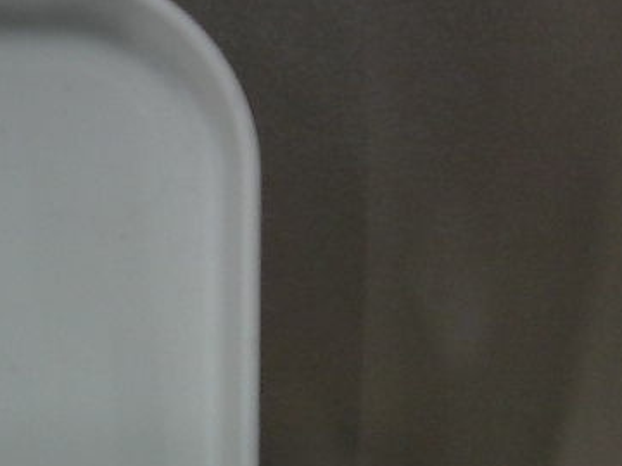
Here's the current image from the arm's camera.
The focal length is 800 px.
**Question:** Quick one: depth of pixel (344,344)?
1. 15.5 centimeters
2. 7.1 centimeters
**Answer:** 1

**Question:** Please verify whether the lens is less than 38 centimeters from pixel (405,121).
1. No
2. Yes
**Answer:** 2

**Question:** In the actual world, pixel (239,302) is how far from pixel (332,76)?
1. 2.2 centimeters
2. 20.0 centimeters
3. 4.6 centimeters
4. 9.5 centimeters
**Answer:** 3

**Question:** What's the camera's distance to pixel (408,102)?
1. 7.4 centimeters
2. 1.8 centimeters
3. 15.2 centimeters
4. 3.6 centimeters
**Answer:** 3

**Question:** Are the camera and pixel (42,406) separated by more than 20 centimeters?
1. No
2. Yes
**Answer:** 1

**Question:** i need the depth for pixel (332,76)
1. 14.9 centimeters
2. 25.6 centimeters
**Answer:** 1

